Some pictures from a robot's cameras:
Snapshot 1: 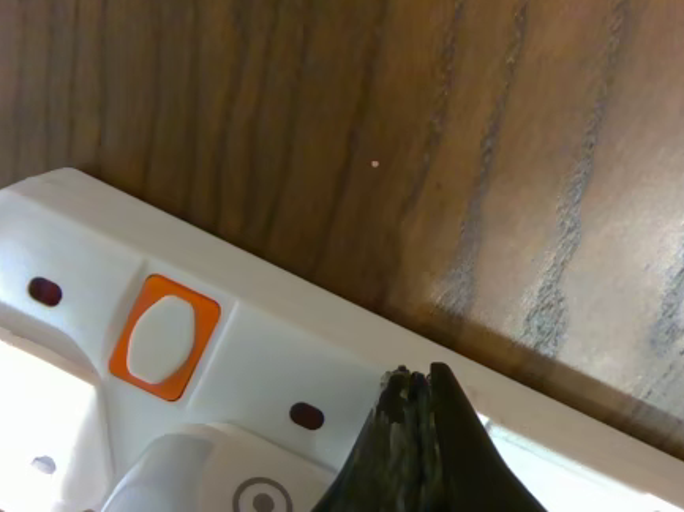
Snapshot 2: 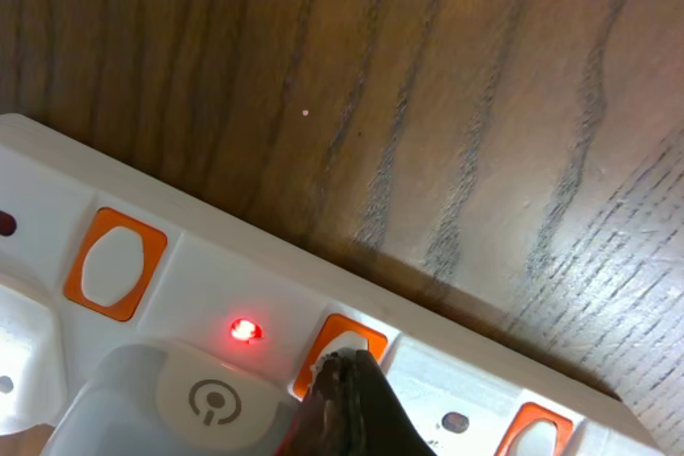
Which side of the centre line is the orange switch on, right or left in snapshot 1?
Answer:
left
